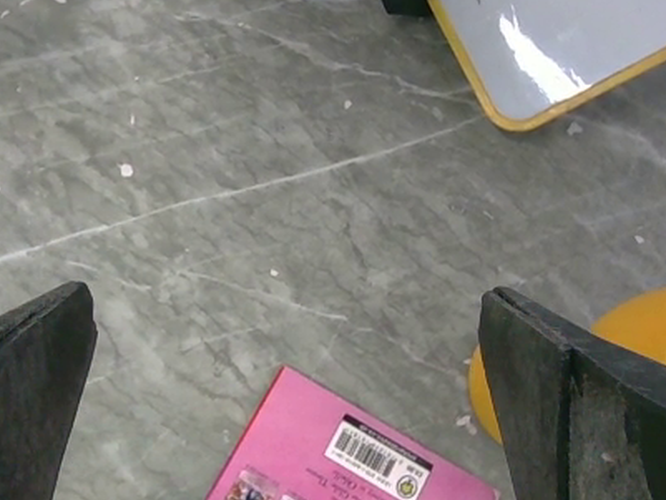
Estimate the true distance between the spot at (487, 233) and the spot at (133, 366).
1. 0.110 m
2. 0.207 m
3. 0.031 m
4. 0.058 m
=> 2. 0.207 m
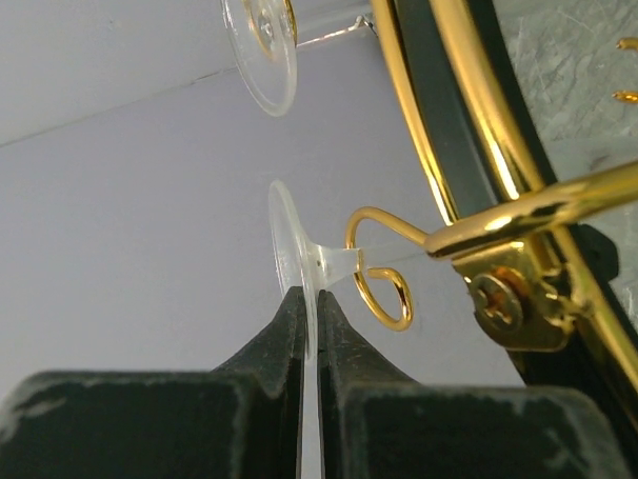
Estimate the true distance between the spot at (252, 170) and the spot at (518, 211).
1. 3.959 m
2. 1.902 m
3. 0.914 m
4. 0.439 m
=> 4. 0.439 m
